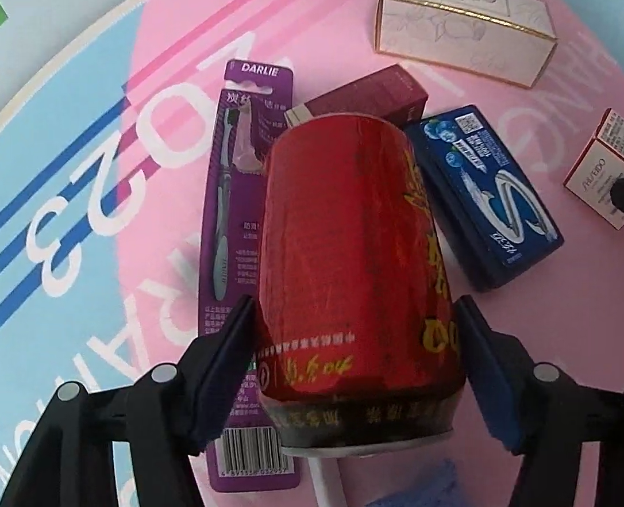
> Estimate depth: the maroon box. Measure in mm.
about 155 millimetres
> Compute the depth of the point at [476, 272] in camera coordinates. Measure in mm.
about 145 millimetres
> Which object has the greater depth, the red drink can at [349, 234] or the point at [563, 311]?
the point at [563, 311]
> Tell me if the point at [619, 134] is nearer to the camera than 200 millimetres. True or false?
true
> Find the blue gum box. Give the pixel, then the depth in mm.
[487, 188], 145 millimetres
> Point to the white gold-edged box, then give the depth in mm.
[464, 27], 155 millimetres
